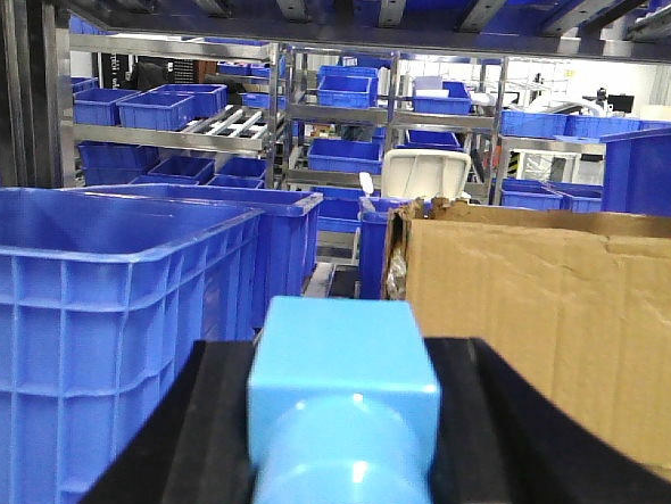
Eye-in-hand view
> Distance, the tall blue bin at (108, 313) to the cardboard box at (541, 313)?
Approximately 28.9 cm
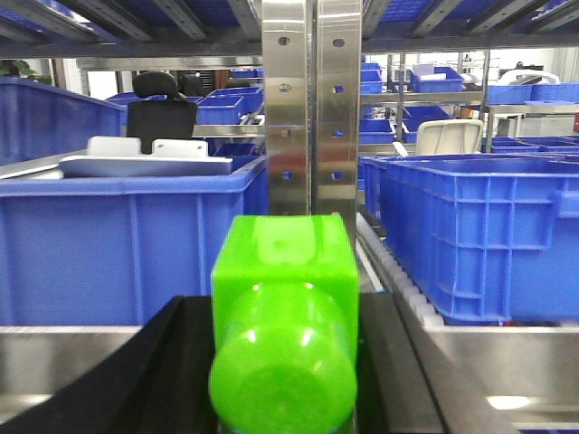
> Distance, the bright green block at (284, 308) to the steel rack post at (312, 108)?
Approximately 44.8 cm
